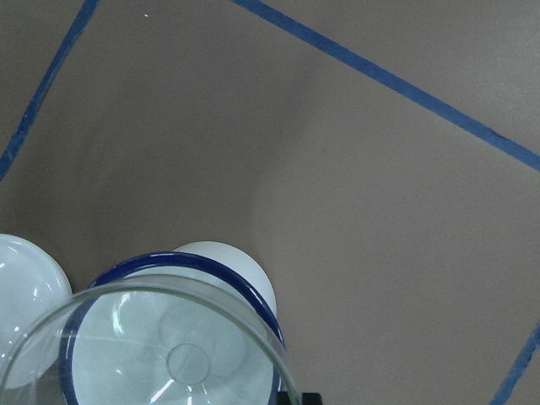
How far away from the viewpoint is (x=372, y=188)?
0.28 metres

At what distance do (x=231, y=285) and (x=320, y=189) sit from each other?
119 mm

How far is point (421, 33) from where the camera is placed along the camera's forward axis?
0.28 metres

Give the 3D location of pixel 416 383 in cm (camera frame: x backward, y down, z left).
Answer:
(-28.3, 13.0, -10.6)

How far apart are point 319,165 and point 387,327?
127 millimetres

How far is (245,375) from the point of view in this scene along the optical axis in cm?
18.1

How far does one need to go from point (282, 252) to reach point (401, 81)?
14.8cm

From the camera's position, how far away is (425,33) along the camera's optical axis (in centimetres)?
27.5

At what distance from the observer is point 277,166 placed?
0.925 ft

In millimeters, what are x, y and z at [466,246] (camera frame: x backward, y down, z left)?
(-279, 30, -140)

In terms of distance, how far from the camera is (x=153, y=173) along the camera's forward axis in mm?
285

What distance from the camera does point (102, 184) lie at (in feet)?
0.94

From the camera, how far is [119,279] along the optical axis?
18.7 centimetres

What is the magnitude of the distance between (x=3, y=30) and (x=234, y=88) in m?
0.18

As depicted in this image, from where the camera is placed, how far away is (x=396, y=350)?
0.28 m

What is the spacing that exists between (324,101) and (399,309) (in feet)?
0.52

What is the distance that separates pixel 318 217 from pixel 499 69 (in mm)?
163

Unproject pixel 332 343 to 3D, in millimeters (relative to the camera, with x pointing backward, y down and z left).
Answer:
(-284, 101, -45)
